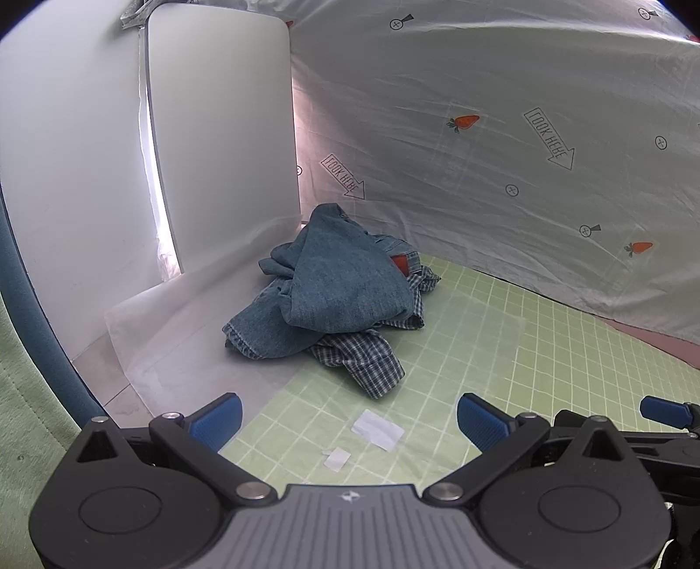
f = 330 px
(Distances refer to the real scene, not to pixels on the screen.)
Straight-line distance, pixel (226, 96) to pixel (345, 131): 0.29 m.
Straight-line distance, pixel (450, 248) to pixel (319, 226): 0.31 m.
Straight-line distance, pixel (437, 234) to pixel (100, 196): 0.70 m.
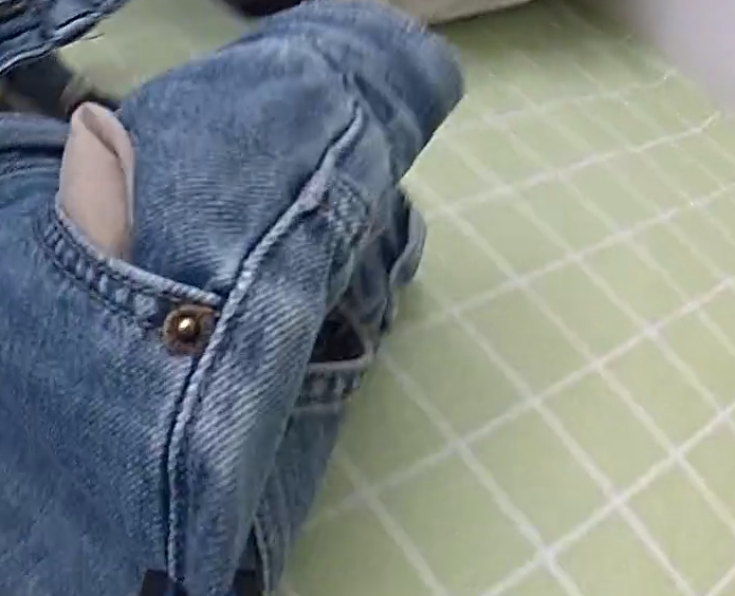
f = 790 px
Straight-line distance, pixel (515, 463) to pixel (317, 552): 0.07 m.
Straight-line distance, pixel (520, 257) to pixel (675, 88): 0.25 m.
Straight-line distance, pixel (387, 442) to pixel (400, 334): 0.05 m.
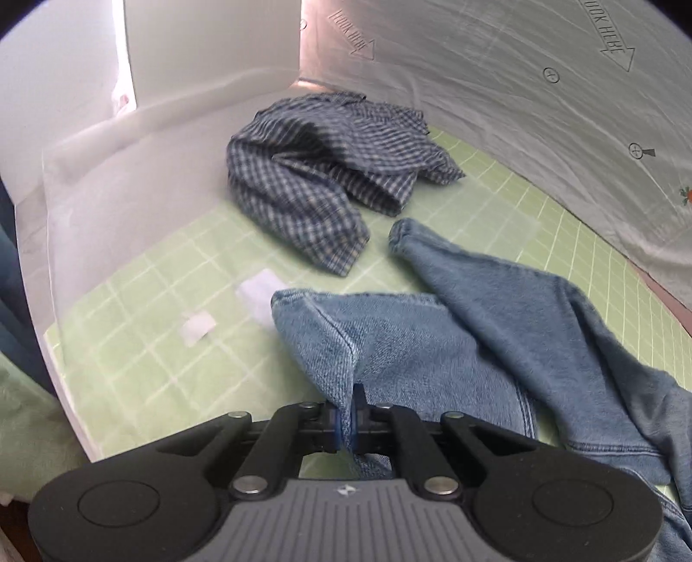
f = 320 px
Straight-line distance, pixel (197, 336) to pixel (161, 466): 0.19 m.
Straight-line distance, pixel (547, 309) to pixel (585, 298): 0.06 m.
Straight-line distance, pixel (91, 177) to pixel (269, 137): 0.30 m.
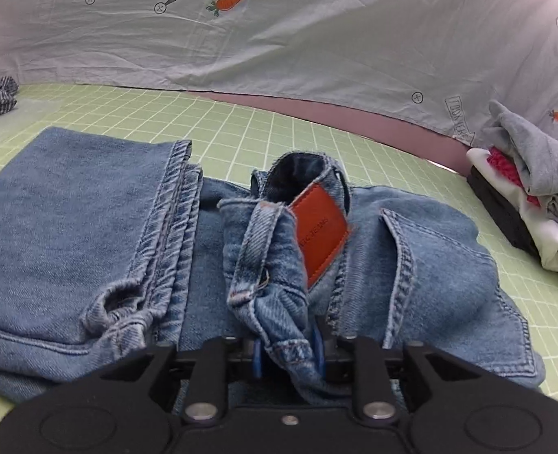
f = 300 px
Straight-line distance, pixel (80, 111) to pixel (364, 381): 0.55 m.
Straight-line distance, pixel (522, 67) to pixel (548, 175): 0.37 m.
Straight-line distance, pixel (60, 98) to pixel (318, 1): 0.52 m.
